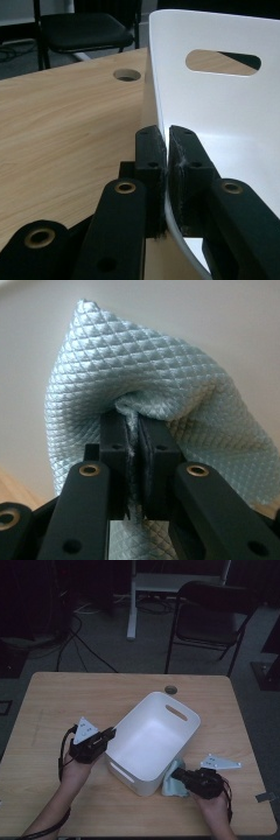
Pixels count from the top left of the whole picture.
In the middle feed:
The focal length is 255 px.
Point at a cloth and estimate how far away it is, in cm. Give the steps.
Location: (160, 390)
Edge pixels: (45, 395), (246, 406)
Size in pixels = sqrt((246 - 45)^2 + (406 - 395)^2) = 201 px
Real size: about 7.3 cm
Depth = focal length * real size / size in pixels = 255 * 7.3 / 201 = 9.3 cm
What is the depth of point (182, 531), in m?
0.071
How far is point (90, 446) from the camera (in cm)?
9.3
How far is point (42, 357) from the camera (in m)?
0.116
